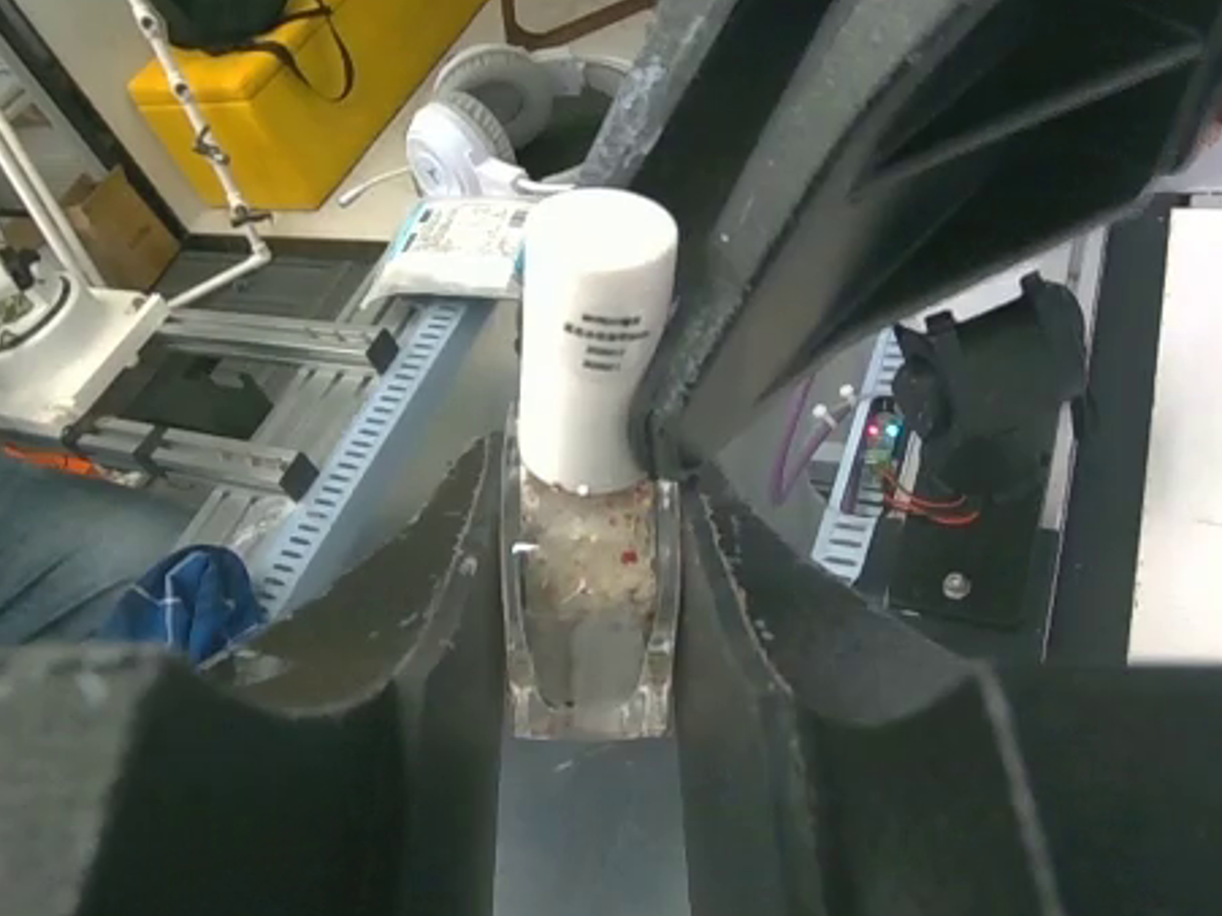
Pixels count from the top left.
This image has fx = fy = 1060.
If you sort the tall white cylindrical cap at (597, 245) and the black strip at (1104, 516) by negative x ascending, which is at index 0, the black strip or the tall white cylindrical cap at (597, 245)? the black strip
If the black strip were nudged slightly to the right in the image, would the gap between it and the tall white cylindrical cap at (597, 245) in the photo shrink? no
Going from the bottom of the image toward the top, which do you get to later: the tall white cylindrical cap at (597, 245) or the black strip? the tall white cylindrical cap
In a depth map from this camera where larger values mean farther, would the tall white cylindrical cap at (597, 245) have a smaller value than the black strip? yes
